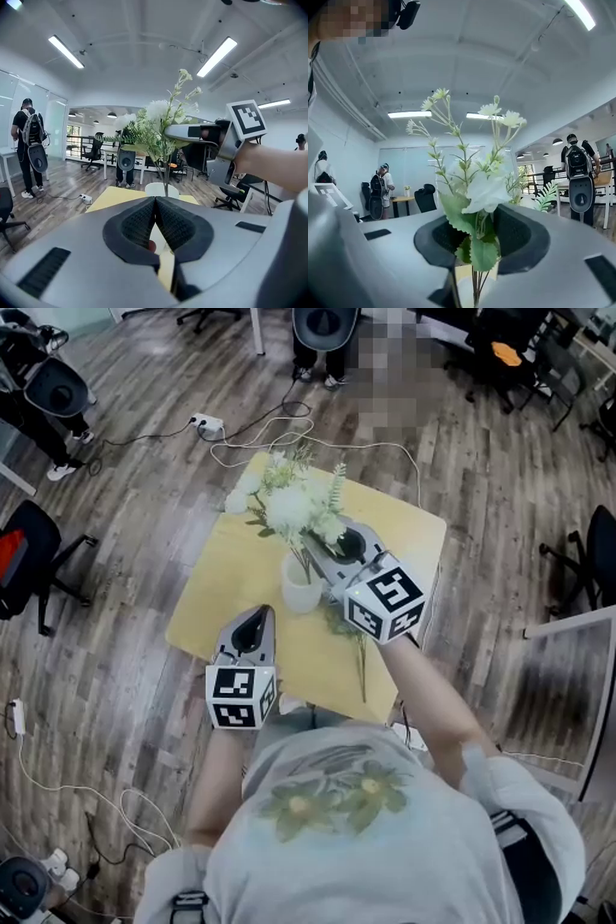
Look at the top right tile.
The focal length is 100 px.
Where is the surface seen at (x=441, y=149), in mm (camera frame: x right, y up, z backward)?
(-796, 197, -3825)

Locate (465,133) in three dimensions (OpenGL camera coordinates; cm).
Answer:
(15.1, 86.9, -411.2)

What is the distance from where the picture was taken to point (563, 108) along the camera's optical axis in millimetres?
1760

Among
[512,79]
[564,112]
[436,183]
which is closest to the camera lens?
[564,112]

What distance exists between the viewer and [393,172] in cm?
337.7

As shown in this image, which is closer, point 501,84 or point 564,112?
point 564,112

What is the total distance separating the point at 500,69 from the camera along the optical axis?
7.022 feet

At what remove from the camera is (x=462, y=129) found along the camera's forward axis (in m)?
4.147

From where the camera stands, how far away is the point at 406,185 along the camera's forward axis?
3299 millimetres

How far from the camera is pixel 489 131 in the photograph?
13.951 ft

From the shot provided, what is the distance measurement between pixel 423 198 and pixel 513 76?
387.1 cm

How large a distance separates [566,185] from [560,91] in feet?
9.422

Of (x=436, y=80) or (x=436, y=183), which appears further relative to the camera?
(x=436, y=183)

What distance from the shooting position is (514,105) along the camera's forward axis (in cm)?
332.1

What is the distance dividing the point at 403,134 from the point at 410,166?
1397mm

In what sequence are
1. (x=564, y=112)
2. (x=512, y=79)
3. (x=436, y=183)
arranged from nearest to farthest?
(x=564, y=112)
(x=512, y=79)
(x=436, y=183)

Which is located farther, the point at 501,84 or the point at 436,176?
the point at 436,176

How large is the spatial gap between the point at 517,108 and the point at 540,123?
1216 mm

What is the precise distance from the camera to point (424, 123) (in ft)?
13.286

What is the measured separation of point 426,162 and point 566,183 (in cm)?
412.9

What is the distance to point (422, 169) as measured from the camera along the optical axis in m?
3.539

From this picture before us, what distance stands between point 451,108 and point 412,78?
1729mm

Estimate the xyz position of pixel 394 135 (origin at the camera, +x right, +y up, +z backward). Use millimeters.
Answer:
(-2858, 733, -3800)
